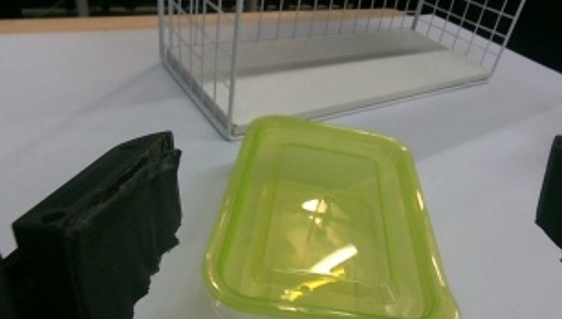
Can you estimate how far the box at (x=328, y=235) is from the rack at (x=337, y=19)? 17.4 inches
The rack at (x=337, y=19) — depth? 23.9 inches
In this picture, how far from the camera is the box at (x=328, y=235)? 10.2 inches
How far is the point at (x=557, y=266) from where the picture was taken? 10.4 inches
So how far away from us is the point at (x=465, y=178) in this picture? 13.2 inches
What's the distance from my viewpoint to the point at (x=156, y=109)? 14.2 inches
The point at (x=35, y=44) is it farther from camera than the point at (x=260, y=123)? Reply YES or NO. YES
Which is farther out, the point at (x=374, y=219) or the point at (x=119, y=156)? the point at (x=374, y=219)
